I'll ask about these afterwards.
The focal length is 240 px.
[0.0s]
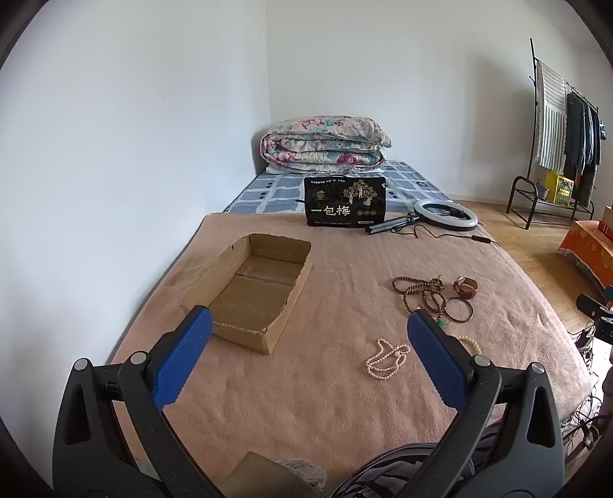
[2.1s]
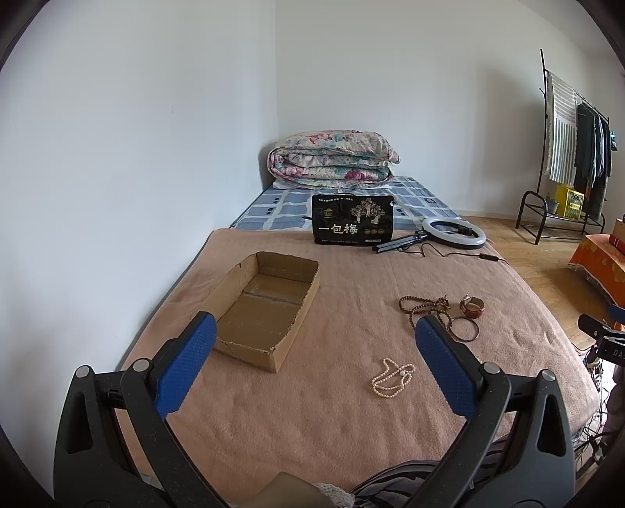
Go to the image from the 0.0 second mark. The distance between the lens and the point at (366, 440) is 21.5 cm.
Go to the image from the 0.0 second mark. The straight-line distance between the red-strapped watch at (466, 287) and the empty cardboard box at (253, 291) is 45.6 cm.
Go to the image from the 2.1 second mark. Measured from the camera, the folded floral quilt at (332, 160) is 129.5 cm away.
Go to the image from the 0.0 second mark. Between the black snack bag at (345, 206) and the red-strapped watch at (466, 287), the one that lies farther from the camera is the black snack bag.
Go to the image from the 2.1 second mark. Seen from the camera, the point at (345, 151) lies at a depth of 123.5 cm.
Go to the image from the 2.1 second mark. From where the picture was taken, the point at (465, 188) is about 174.5 cm away.
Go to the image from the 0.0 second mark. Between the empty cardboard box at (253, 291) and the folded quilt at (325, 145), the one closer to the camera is the empty cardboard box.
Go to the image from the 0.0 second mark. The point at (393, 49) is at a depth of 125.9 cm.
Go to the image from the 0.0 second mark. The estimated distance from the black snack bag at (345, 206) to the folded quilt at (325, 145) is 73.2 cm.
